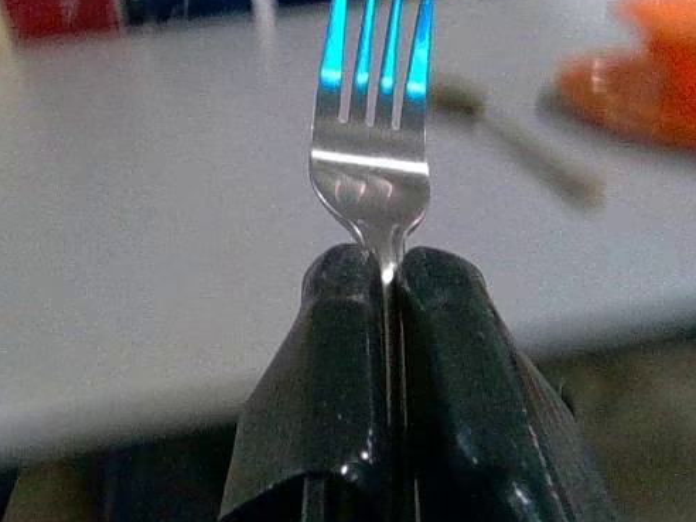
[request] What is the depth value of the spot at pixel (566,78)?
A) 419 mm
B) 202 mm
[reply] A) 419 mm
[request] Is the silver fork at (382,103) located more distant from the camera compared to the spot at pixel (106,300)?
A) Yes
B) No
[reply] B) No
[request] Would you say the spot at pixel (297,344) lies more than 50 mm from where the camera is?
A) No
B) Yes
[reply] B) Yes
